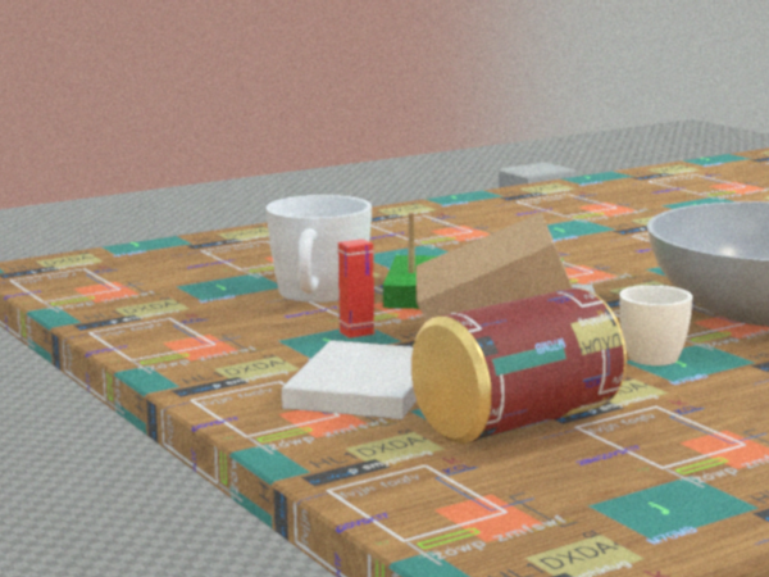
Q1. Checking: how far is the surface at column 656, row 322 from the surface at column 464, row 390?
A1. 196 millimeters

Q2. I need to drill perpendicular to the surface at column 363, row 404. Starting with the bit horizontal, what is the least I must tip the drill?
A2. 0°

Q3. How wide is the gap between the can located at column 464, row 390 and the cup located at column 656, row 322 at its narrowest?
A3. 73 millimeters

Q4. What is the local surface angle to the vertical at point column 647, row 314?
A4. 2°

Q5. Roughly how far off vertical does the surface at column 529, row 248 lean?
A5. 68°

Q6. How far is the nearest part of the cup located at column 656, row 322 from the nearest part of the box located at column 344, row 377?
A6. 123 millimeters

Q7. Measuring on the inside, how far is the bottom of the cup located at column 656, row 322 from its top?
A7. 41 millimeters

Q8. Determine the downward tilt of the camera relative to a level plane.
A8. 16°

